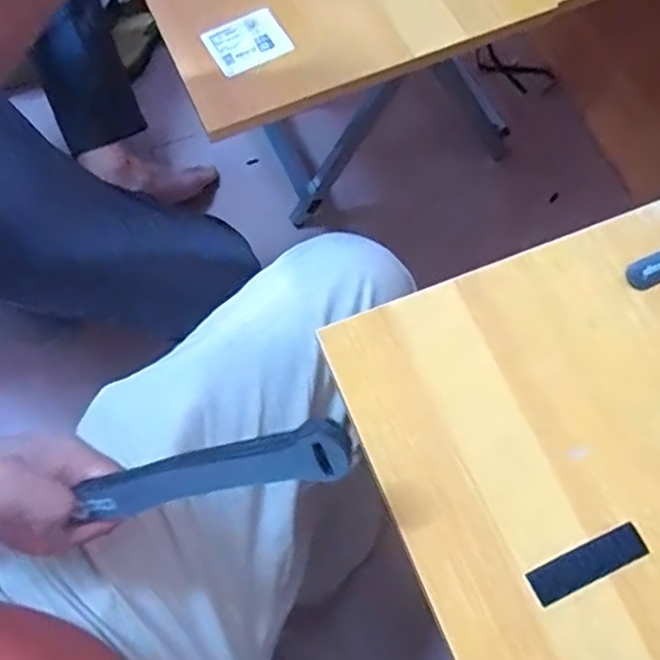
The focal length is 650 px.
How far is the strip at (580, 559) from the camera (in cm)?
36.0
